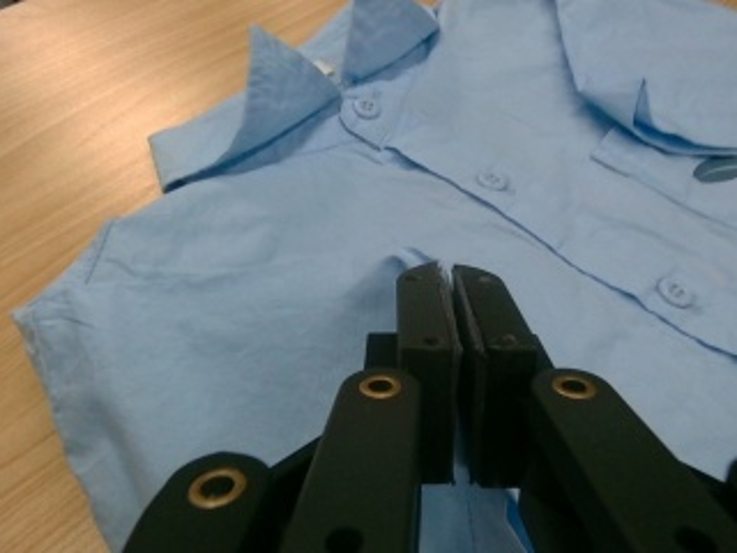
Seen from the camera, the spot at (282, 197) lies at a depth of 7.6 inches.
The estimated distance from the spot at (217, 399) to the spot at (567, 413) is 4.0 inches.
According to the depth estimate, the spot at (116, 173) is 8.6 inches from the camera.
